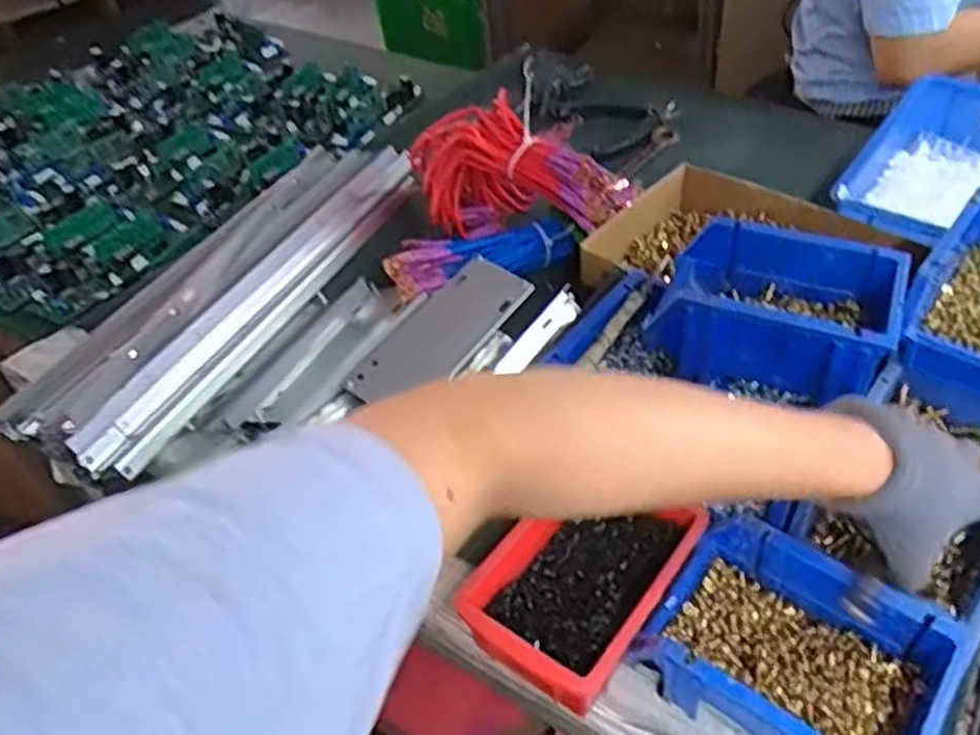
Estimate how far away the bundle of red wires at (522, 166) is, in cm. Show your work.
Edges: (420, 186), (635, 186)
Physical size ≈ 20.9 cm
Size in pixels = 635 − 420 = 215 px
Focal length ≈ 790 px
Distance from the camera = focal length × physical size / size in pixels = 790 × 20.9 / 215 = 76.8 cm
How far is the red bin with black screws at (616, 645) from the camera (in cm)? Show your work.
Edges: (700, 507), (570, 711)
Physical size ≈ 15.3 cm
Size in pixels = √((700 − 570)² + (711 − 507)²) = 242 px
Distance from the camera = focal length × physical size / size in pixels = 790 × 15.3 / 242 = 49.9 cm
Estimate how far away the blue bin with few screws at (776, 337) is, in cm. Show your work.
Edges: (665, 290), (900, 336)
Physical size ≈ 16.5 cm
Size in pixels = √((900 − 665)² + (336 − 290)²) = 239 px
Distance from the camera = focal length × physical size / size in pixels = 790 × 16.5 / 239 = 54.5 cm
